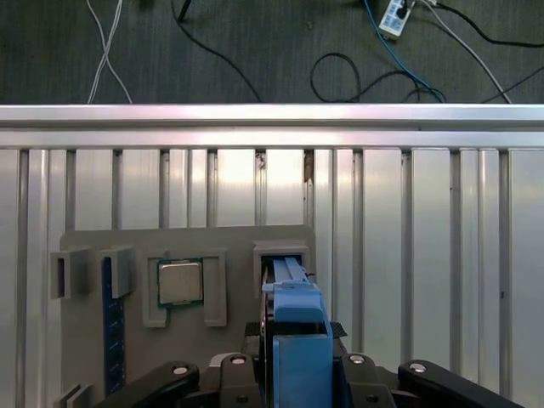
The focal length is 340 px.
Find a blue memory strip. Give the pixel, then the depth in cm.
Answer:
(109, 327), 25.0 cm

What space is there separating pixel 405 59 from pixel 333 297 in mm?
1103

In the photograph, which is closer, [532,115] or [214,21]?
[532,115]

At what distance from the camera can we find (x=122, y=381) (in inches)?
10.38

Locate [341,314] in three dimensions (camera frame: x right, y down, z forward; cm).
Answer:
(5.8, 8.7, 27.6)

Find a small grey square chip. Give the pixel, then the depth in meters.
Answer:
(179,282), 0.260 meters

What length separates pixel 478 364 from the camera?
10.79 inches

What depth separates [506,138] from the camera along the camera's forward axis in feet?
0.900

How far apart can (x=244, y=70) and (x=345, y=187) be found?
97.4 cm

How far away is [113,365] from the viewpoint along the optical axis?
0.832ft

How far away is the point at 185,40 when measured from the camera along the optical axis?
1.139m

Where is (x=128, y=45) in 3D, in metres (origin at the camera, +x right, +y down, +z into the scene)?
(-0.483, -0.556, 1.145)

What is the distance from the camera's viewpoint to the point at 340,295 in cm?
27.7

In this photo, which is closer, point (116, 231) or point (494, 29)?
point (116, 231)

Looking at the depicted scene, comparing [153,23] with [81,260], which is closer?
[81,260]

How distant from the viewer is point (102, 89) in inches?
45.06

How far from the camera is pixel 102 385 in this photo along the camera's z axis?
0.880 feet

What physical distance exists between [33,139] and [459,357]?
15.72 inches

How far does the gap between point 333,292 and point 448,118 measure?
0.562ft
